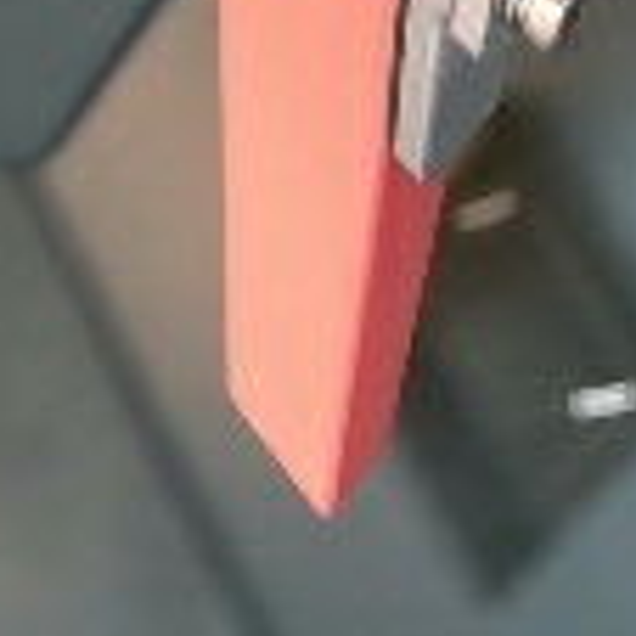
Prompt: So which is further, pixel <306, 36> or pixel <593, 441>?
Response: pixel <593, 441>

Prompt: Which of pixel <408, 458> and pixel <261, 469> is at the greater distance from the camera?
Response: pixel <261, 469>

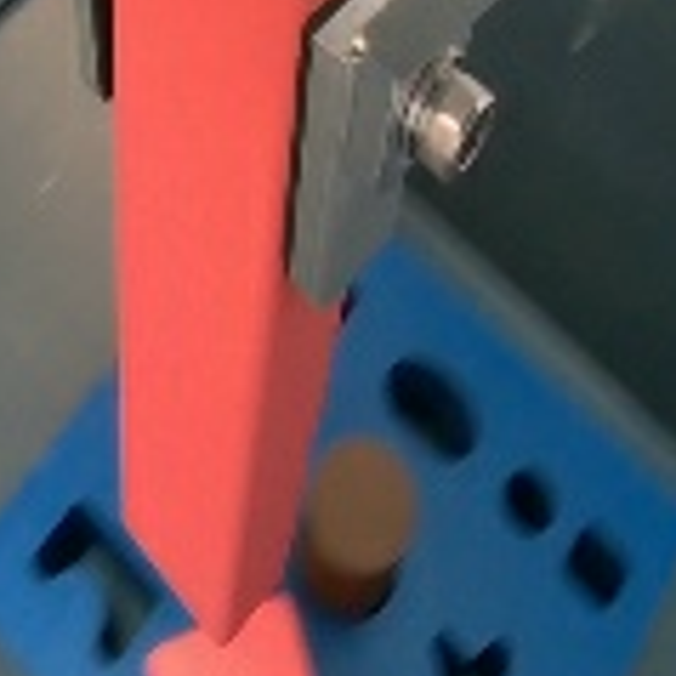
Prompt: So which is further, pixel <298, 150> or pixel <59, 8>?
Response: pixel <59, 8>

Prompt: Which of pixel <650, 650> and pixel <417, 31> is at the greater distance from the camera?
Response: pixel <650, 650>

